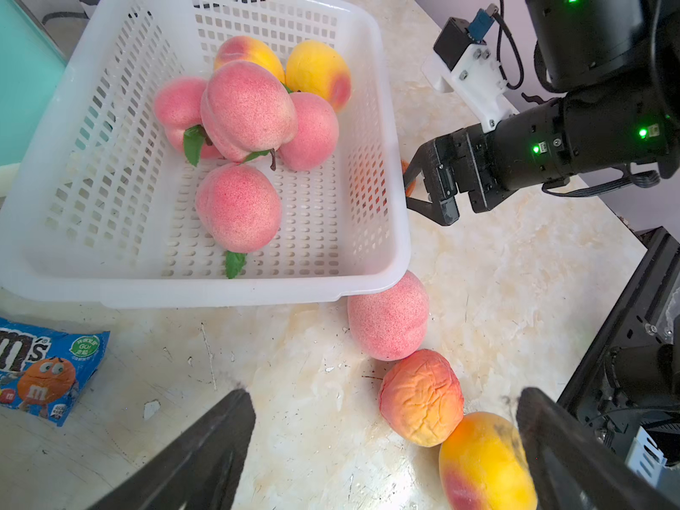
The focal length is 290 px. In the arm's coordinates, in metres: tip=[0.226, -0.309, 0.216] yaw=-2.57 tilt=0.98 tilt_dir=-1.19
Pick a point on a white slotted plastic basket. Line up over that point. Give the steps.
White slotted plastic basket: at (99, 234)
Where the gripper would land: (323, 406)
Offset right in the picture ≈ -0.189 m
Offset up in the picture ≈ 0.112 m
Picture right, in the arm's axes = (cos(yaw), sin(yaw)) = (cos(-2.57), sin(-2.57)) = (-0.841, -0.541)
Picture up, in the arm's axes = (-sin(yaw), cos(yaw)) = (0.541, -0.841)
Move = offset right × picture right + offset up × picture up = -0.189 × (-0.841, -0.541) + 0.112 × (0.541, -0.841) = (0.220, 0.008) m
Goal = tip + move = (0.226, -0.309) + (0.220, 0.008) = (0.446, -0.301) m
Distance to move = √(0.220² + 0.008²) = 0.220 m
Already lined up (within 0.02 m)? 0.220 ≥ 0.02, so no
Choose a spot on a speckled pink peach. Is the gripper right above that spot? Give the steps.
Speckled pink peach: at (385, 315)
Where the gripper would land: (323, 406)
Offset right in the picture ≈ 0.038 m
Offset up in the picture ≈ 0.063 m
Picture right, in the arm's axes = (cos(yaw), sin(yaw)) = (cos(-2.57), sin(-2.57)) = (-0.841, -0.541)
Picture up, in the arm's axes = (-sin(yaw), cos(yaw)) = (0.541, -0.841)
Move = offset right × picture right + offset up × picture up = 0.038 × (-0.841, -0.541) + 0.063 × (0.541, -0.841) = (0.002, -0.074) m
Goal = tip + move = (0.226, -0.309) + (0.002, -0.074) = (0.228, -0.383) m
Distance to move = √(0.002² + (-0.074)²) = 0.074 m
Lined up (within 0.02 m)? 0.074 ≥ 0.02, so no
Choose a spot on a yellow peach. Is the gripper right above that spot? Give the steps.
Yellow peach: at (317, 73)
Where the gripper would land: (323, 406)
Offset right in the picture ≈ -0.043 m
Offset up in the picture ≈ 0.320 m
Picture right, in the arm's axes = (cos(yaw), sin(yaw)) = (cos(-2.57), sin(-2.57)) = (-0.841, -0.541)
Picture up, in the arm's axes = (-sin(yaw), cos(yaw)) = (0.541, -0.841)
Move = offset right × picture right + offset up × picture up = -0.043 × (-0.841, -0.541) + 0.320 × (0.541, -0.841) = (0.209, -0.246) m
Goal = tip + move = (0.226, -0.309) + (0.209, -0.246) = (0.435, -0.555) m
Distance to move = √(0.209² + (-0.246)²) = 0.323 m
Lined up (within 0.02 m)? 0.323 ≥ 0.02, so no
